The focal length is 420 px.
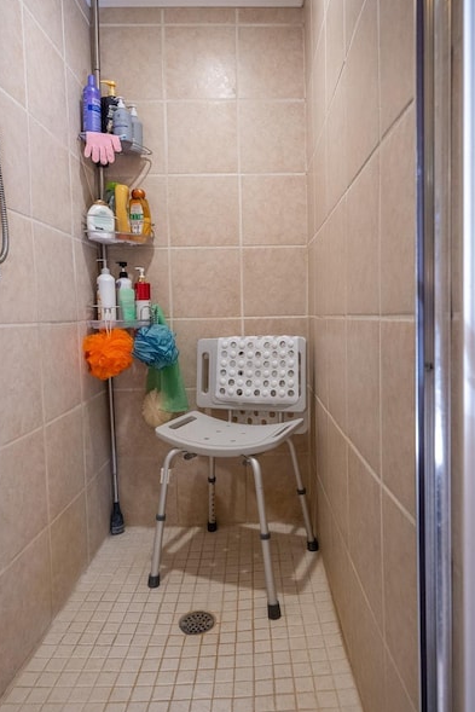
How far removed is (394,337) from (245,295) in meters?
1.18

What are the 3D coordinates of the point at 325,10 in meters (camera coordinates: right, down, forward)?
(0.26, -1.00, 1.15)

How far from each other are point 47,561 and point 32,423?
0.41 m

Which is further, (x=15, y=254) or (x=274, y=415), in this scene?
(x=274, y=415)

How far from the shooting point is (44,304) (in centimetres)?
129

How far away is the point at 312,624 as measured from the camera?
119cm

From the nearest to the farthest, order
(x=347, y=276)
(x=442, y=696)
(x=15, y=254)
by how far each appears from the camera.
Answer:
(x=442, y=696)
(x=347, y=276)
(x=15, y=254)

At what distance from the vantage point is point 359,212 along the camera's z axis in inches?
32.7

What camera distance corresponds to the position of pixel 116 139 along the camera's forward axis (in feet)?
5.06

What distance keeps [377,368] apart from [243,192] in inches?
49.0

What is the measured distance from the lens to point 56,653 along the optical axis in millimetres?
1178

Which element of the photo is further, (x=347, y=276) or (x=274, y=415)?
(x=274, y=415)

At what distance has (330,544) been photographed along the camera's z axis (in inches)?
51.1

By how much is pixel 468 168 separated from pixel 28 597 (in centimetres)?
137

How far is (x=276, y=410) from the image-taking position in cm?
160

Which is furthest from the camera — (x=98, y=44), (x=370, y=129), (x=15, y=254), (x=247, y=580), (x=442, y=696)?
(x=98, y=44)

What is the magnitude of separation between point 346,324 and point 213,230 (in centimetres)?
94

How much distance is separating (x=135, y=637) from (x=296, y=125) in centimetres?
188

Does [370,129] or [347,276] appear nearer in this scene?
[370,129]

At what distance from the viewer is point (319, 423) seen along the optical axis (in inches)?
59.5

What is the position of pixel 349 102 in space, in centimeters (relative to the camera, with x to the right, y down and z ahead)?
(25, -57, 89)

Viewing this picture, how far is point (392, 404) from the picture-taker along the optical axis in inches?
25.6

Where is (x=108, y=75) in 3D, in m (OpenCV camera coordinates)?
(-0.52, -1.15, 1.69)
